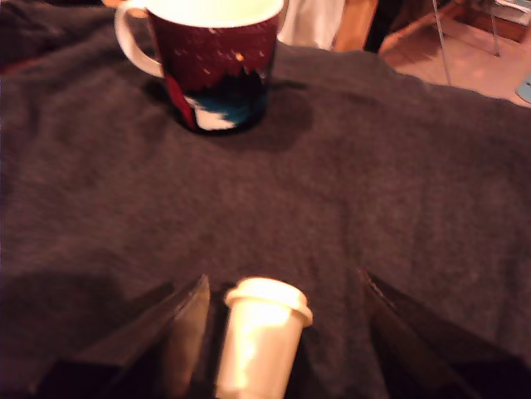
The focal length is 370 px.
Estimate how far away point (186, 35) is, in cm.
20.2
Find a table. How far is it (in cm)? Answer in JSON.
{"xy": [398, 191], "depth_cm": 22.9}
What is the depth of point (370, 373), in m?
0.16
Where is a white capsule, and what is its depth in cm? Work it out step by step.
Pixel: (259, 341)
Endpoints: (225, 336), (298, 343)
Span in pixels = sqrt((298 - 225)^2 + (343 - 336)^2) = 73 px
Physical span ≈ 2.9 cm
Depth = focal length * physical span / span in pixels = 370 * 2.9 / 73 = 14.7 cm
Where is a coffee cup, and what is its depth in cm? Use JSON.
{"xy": [215, 71], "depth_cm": 22.0}
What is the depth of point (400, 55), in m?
1.99
